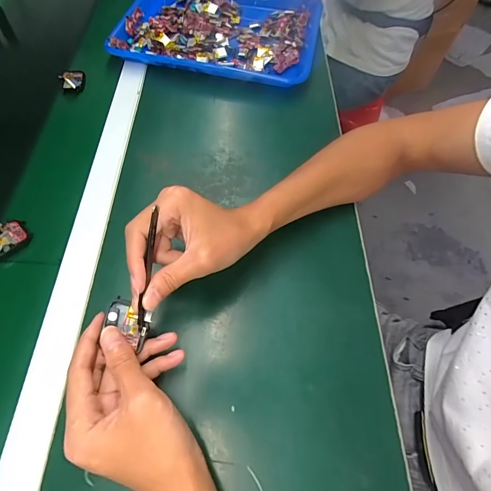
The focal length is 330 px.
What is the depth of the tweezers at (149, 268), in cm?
27.2
